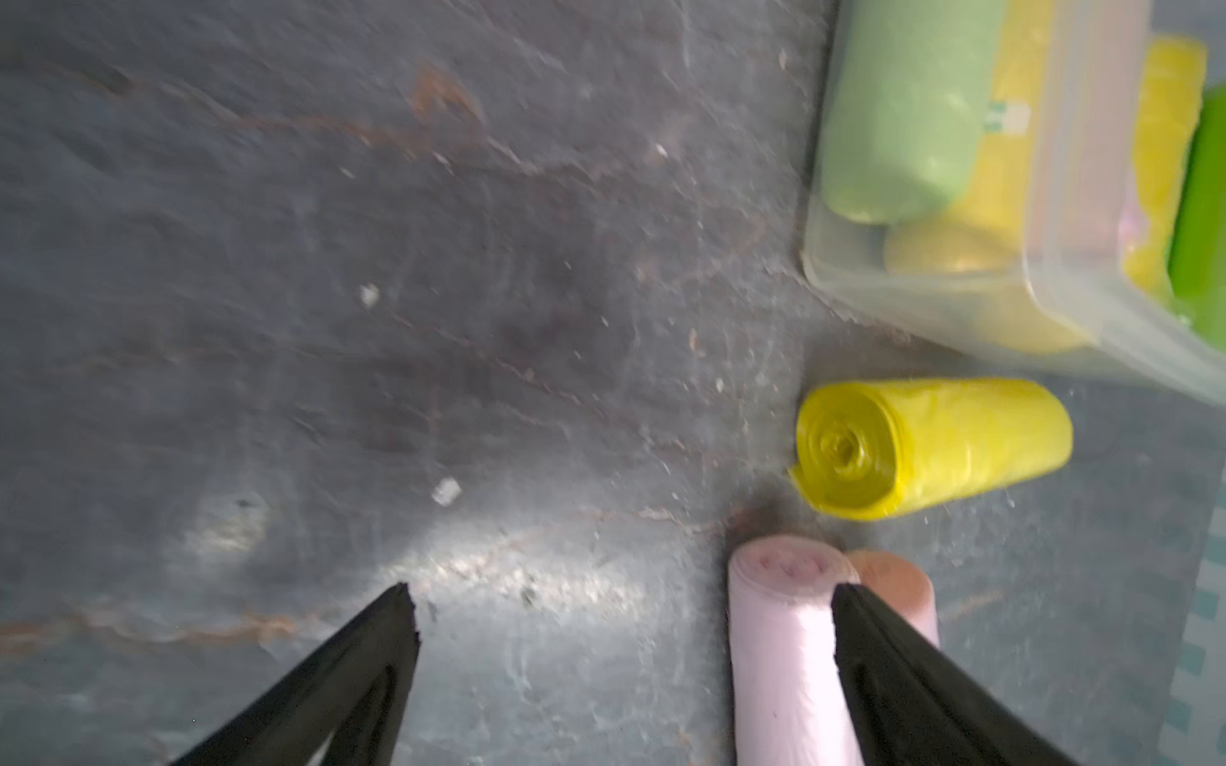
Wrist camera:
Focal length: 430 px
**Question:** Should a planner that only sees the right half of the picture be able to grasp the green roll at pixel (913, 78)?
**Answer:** yes

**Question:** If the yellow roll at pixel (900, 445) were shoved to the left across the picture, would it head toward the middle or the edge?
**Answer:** the middle

